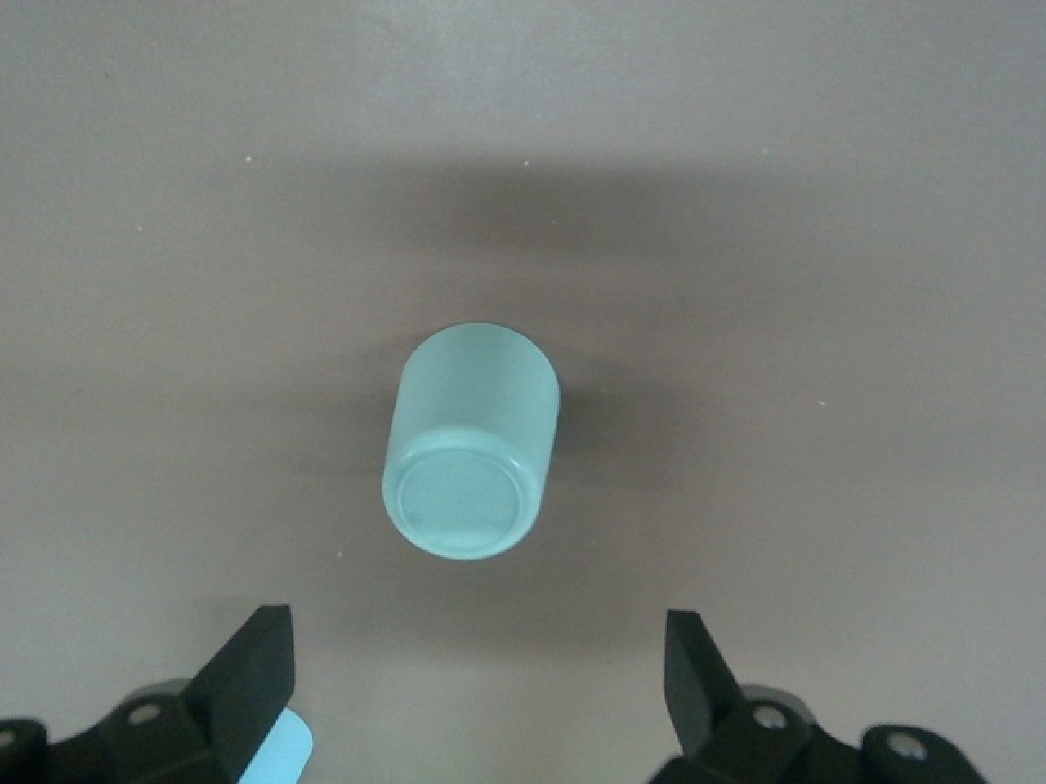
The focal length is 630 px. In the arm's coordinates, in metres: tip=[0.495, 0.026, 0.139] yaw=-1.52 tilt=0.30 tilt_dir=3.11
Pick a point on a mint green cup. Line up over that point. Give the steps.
Mint green cup: at (478, 400)
Where the gripper would land: (498, 492)
Offset right in the picture ≈ -0.008 m
Offset up in the picture ≈ 0.025 m
Picture right, in the arm's axes = (cos(yaw), sin(yaw)) = (cos(-1.52), sin(-1.52)) = (0.051, -0.999)
Picture up, in the arm's axes = (-sin(yaw), cos(yaw)) = (0.999, 0.051)
Move = offset right × picture right + offset up × picture up = -0.008 × (0.051, -0.999) + 0.025 × (0.999, 0.051) = (0.025, 0.009) m
Goal = tip + move = (0.495, 0.026) + (0.025, 0.009) = (0.520, 0.035) m
Distance to move = √(0.025² + 0.009²) = 0.027 m
Already lined up (within 0.02 m)? 0.027 ≥ 0.02, so no
